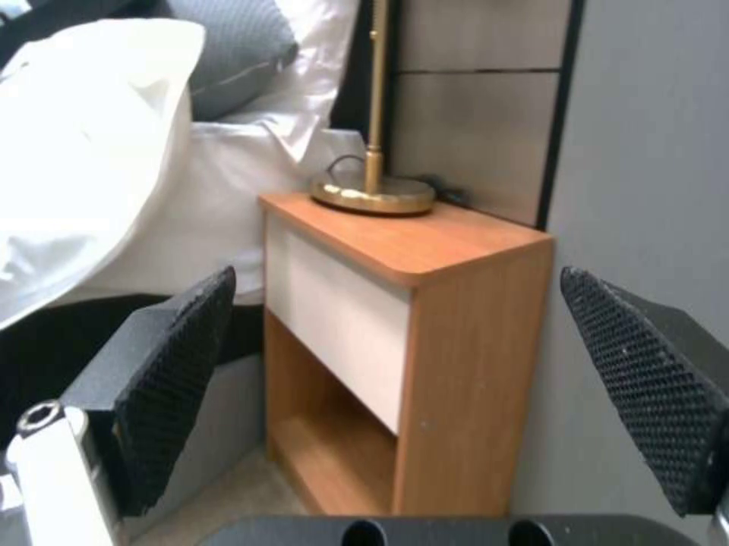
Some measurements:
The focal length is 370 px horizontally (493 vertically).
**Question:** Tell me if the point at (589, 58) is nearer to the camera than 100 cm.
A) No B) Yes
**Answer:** B

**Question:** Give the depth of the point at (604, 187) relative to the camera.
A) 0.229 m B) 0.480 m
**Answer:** B

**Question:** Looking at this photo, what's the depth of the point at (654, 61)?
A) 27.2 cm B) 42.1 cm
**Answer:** B

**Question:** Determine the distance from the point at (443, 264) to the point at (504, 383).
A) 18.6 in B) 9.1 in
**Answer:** B

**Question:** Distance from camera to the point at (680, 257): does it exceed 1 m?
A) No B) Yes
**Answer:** A

